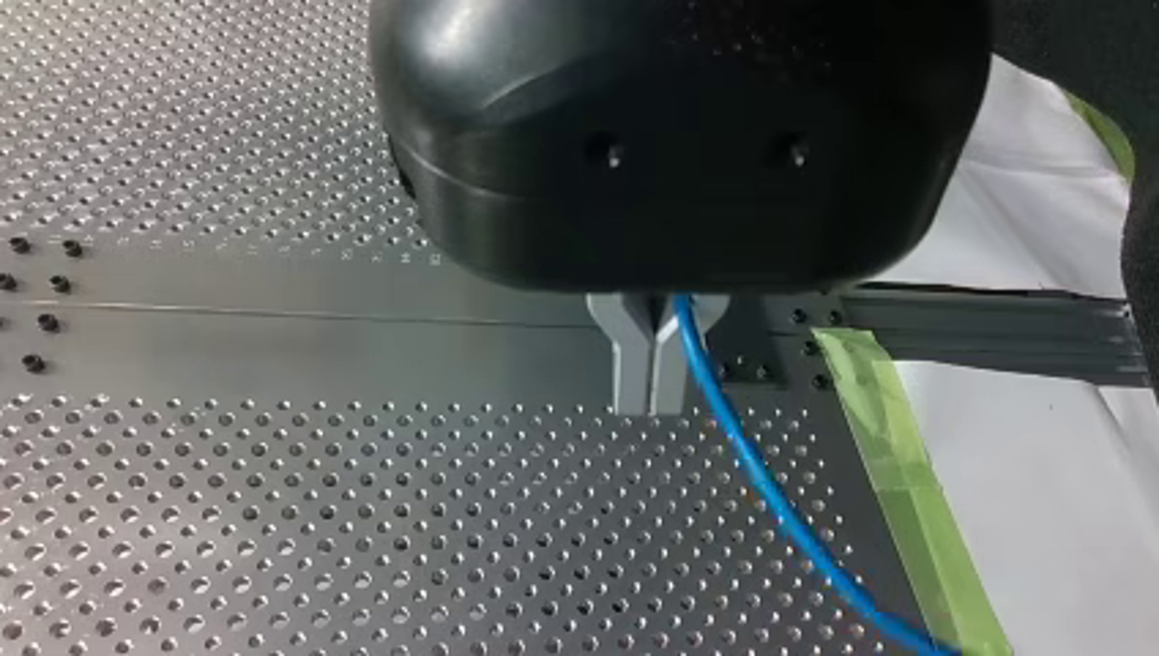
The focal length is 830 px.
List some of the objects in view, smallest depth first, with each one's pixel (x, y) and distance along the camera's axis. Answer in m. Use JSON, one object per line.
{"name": "green tape", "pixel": [938, 564], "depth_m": 0.526}
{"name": "green tape", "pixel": [1122, 151], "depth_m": 0.887}

